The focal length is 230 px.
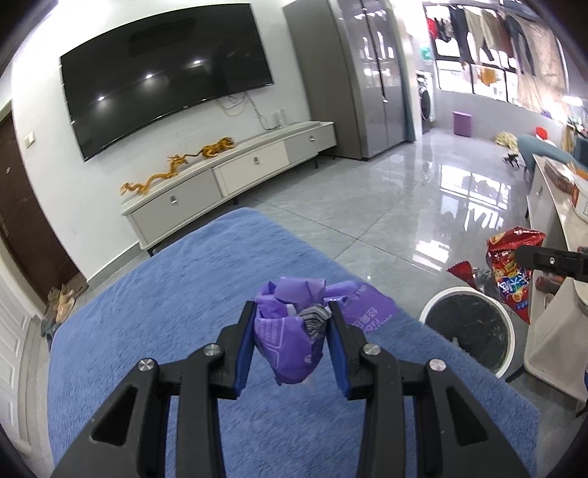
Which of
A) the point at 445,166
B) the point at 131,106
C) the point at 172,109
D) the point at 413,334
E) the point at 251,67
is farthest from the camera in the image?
the point at 445,166

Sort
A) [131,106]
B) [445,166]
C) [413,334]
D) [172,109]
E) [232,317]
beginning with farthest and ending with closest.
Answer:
[445,166]
[172,109]
[131,106]
[232,317]
[413,334]

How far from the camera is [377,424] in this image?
45mm

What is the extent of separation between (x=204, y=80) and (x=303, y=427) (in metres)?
1.84

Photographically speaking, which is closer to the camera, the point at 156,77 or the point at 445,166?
the point at 156,77

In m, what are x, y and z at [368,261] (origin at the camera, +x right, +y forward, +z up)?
(0.331, 0.945, -0.067)

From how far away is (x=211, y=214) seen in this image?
1624 mm

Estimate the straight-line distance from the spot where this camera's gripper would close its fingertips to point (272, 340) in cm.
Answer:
4.2

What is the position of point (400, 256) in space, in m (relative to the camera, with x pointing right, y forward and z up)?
(0.479, 0.923, -0.046)

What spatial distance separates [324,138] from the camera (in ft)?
6.18

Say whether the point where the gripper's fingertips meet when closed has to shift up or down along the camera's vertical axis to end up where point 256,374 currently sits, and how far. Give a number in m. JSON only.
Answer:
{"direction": "down", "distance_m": 0.089}

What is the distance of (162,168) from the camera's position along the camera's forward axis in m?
1.35

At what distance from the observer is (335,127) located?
189.2cm

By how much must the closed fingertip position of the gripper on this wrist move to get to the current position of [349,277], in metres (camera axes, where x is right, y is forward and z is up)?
(0.070, 0.135, -0.002)

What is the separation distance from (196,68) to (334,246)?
60.87 inches

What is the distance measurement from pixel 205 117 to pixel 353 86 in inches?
47.82

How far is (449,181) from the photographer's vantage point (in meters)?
1.38

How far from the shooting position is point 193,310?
0.892 feet

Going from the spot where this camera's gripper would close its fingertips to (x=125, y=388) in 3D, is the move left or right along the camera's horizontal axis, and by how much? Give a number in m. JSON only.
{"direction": "left", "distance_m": 0.057}

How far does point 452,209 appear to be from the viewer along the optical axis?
3.618 feet

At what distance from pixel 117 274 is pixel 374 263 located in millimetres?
1709

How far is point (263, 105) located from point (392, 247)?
1.57 meters

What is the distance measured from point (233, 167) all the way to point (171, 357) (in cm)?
142.6

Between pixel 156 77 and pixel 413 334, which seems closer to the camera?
pixel 413 334

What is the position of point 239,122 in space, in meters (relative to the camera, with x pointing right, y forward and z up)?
(-0.425, 1.603, 1.007)

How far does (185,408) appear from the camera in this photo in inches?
1.85
